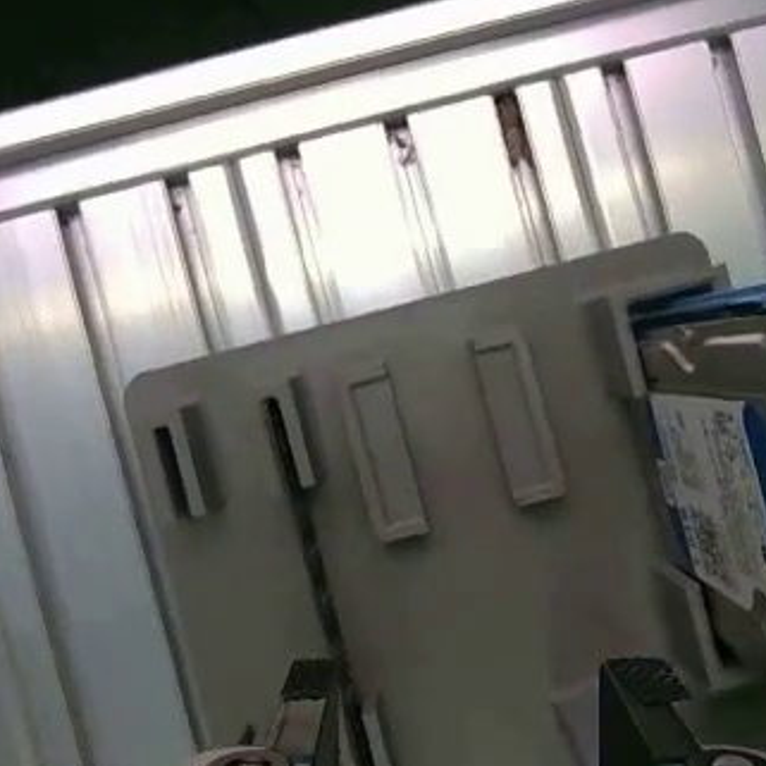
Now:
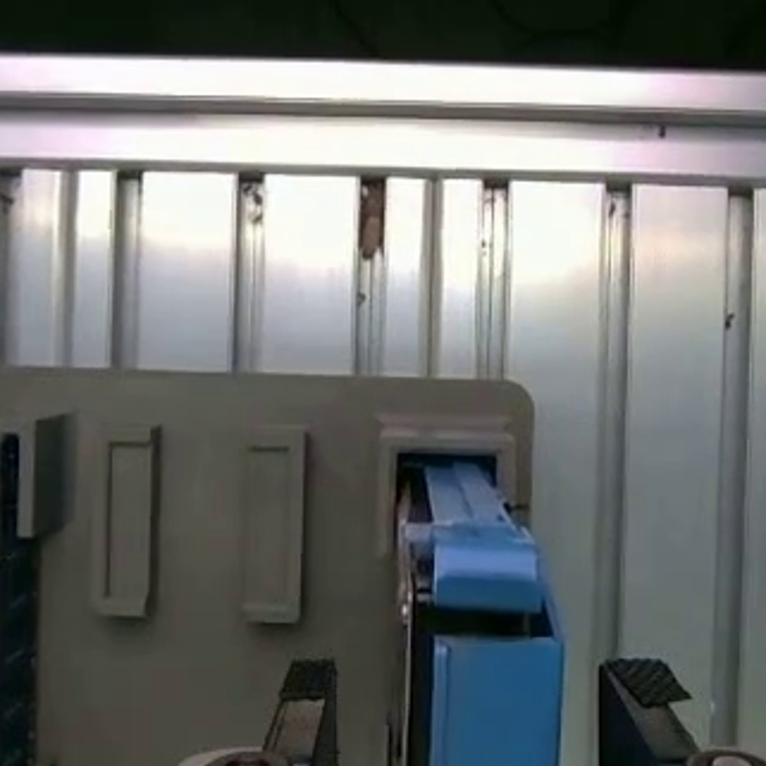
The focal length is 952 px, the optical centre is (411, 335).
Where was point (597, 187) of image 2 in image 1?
[700, 44]
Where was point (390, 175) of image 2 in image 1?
[517, 85]
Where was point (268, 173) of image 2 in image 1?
[409, 114]
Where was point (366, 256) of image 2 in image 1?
[514, 164]
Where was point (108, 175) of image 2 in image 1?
[267, 156]
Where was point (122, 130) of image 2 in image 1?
[268, 113]
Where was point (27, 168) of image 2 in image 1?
[191, 171]
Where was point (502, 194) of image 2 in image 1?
[617, 76]
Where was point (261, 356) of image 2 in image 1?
[452, 277]
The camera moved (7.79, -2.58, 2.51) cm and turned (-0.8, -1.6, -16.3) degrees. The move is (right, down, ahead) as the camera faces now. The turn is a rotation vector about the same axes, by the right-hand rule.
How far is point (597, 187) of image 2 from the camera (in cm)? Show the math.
Match in image 1: (700, 44)
Lens distortion: small
Without the rotation = (700, 44) rotated by (0.8, 1.6, 16.3) degrees = (803, 125)
Shift in x = 803 − 597 = 206 px
Pixels from centre = 803 − 411 = 392 px
Depth = (focal length × move right − pixels from centre × move ahead) / shift = (952 × 7.79 − 392 × 2.51) / 206 = (7416.08 − 983.92) / 206 = 6432.16 / 206 = 31.2 cm
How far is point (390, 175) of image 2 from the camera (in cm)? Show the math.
Match in image 1: (517, 85)
Lens distortion: small
Without the rotation = (517, 85) rotated by (0.8, 1.6, 16.3) degrees = (613, 114)
Shift in x = 613 − 390 = 223 px
Pixels from centre = 613 − 411 = 202 px
Depth = (focal length × move right − pixels from centre × move ahead) / shift = (952 × 7.79 − 202 × 2.51) / 223 = (7416.08 − 507.02) / 223 = 6909.06 / 223 = 31.0 cm
